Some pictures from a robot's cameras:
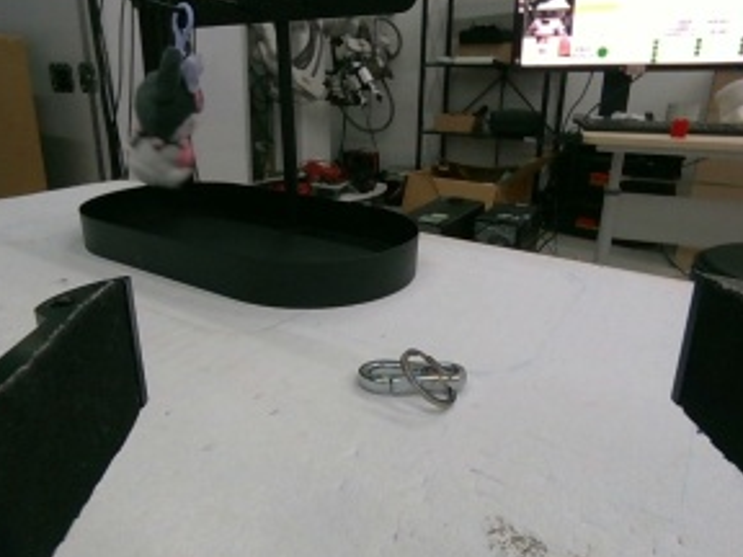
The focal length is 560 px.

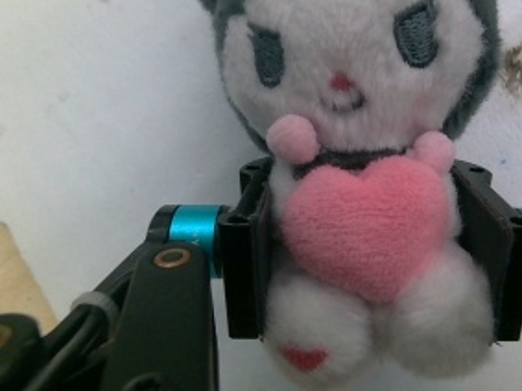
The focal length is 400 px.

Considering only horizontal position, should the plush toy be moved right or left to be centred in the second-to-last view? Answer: right
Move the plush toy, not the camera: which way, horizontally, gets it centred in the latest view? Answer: left
